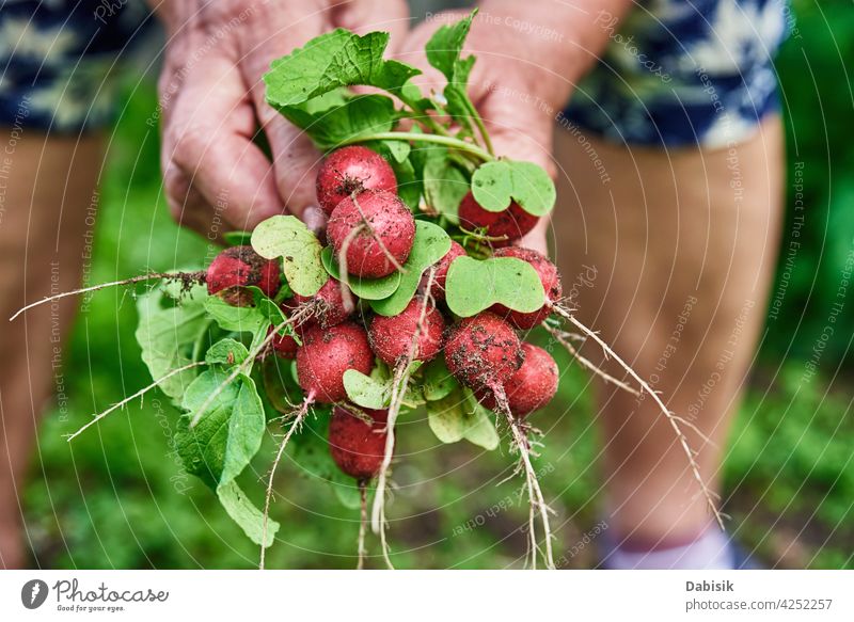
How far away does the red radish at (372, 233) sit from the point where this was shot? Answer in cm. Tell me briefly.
35.8 cm from the camera.

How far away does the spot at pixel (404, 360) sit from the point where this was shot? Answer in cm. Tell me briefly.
36.5 cm from the camera.

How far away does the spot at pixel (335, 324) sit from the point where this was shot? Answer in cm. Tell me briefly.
38.0 cm from the camera.

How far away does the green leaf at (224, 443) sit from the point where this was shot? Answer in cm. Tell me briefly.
37.3 cm from the camera.

